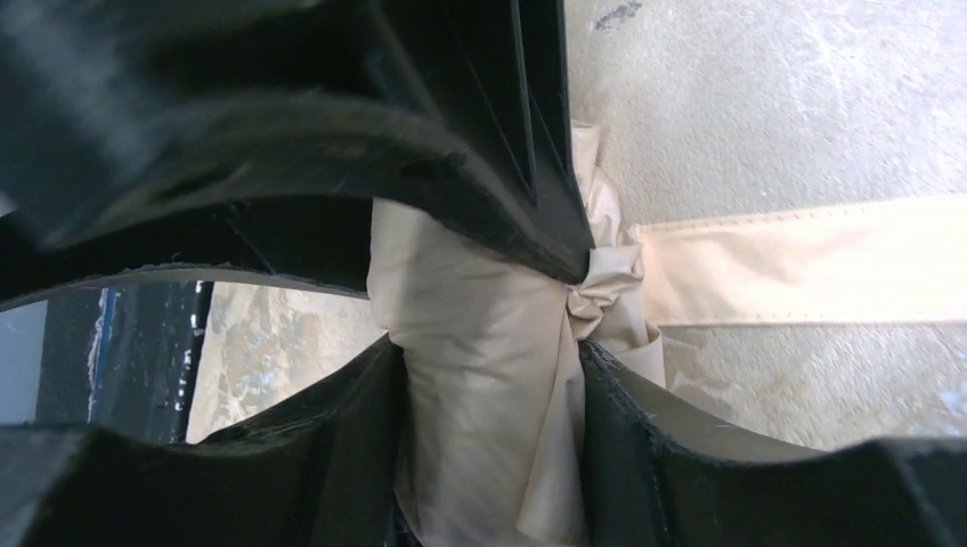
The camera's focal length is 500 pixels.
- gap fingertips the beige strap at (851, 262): 99 millimeters
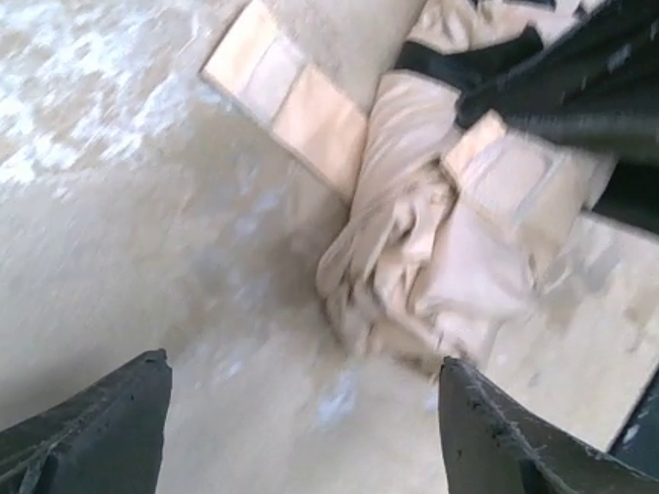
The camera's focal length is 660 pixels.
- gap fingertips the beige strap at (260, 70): 101 millimeters
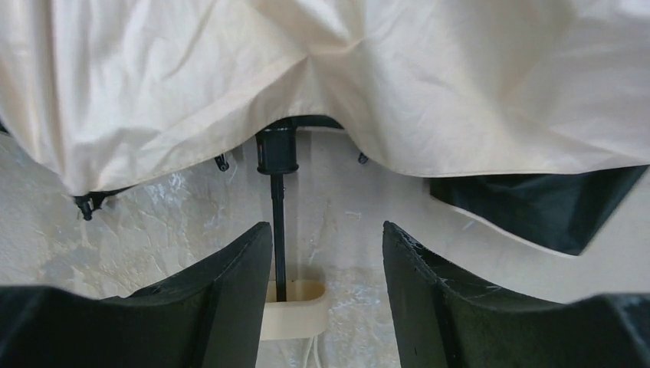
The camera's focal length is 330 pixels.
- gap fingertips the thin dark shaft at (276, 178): 46 millimeters
